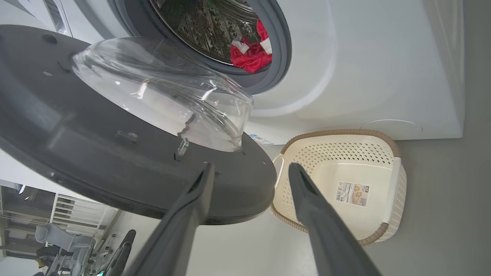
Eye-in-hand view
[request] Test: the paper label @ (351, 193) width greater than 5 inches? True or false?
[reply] False
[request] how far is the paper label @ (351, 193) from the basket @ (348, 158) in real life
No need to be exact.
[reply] 4 inches
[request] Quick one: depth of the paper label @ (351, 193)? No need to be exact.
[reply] 20 inches
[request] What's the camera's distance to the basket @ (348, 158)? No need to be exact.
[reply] 20 inches
